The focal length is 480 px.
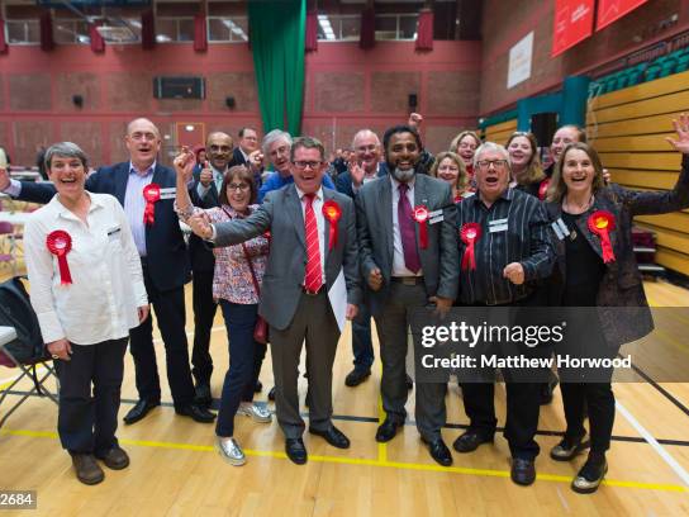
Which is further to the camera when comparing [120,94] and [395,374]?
[120,94]

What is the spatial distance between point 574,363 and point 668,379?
1.97 metres

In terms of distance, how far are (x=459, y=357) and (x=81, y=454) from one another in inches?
80.5

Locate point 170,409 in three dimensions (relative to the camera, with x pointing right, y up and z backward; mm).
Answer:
(-1146, -996, -3158)

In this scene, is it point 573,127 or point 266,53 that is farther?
point 266,53

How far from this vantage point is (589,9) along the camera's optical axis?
305 inches

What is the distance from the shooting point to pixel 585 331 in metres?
2.30

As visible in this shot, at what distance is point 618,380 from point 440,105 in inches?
491

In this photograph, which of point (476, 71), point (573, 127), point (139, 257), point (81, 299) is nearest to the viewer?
point (81, 299)

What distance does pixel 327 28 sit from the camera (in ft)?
48.3

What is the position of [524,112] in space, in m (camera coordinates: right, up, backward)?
(3.76, 3.05, -10.12)

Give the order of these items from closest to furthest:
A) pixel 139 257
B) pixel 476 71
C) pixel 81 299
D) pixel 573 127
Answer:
pixel 81 299
pixel 139 257
pixel 573 127
pixel 476 71

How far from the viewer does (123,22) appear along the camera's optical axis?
13659mm

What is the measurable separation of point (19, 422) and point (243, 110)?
13600 millimetres

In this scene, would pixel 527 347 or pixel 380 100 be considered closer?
pixel 527 347

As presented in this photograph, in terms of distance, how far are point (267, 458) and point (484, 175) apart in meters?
1.90

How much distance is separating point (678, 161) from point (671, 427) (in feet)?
14.4

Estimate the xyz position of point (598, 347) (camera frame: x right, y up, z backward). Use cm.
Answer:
(118, -42, -227)

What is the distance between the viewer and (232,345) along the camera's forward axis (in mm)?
2602

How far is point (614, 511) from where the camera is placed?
7.53ft

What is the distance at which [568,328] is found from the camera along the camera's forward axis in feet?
7.68

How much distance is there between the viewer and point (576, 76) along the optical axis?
835cm

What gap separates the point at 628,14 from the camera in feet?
23.5
